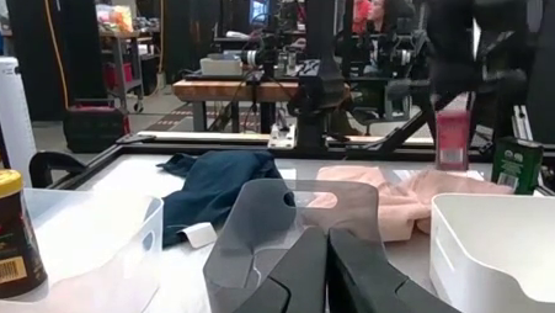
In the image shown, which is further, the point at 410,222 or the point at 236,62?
the point at 236,62

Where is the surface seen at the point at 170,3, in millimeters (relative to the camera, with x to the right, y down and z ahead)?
(-1156, -1655, 4448)

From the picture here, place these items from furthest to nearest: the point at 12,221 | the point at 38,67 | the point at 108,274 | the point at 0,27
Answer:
the point at 0,27, the point at 38,67, the point at 12,221, the point at 108,274

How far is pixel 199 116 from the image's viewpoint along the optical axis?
2.028m

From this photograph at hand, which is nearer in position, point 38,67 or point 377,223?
point 377,223

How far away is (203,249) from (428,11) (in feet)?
1.364

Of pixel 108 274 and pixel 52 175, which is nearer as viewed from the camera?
pixel 108 274

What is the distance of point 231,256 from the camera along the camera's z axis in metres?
0.409

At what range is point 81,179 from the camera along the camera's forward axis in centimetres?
65.6

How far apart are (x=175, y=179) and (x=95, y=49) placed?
3633 millimetres

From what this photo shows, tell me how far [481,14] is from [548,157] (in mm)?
288

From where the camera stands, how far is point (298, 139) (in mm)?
770

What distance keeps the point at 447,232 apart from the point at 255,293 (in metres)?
0.302

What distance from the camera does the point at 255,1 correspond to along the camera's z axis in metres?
3.170

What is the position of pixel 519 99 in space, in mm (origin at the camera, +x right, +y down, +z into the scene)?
(430, -101, 692)

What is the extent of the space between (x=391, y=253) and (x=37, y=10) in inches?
166.90

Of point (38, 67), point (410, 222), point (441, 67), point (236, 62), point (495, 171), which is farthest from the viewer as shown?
point (38, 67)

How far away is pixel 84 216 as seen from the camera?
40.7cm

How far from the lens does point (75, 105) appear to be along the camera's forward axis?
395.3cm

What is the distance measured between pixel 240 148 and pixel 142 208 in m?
0.439

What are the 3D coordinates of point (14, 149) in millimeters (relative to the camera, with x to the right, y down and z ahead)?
(-1480, -35, 2284)

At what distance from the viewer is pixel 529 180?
1.901 feet

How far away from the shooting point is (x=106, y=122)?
3796 millimetres
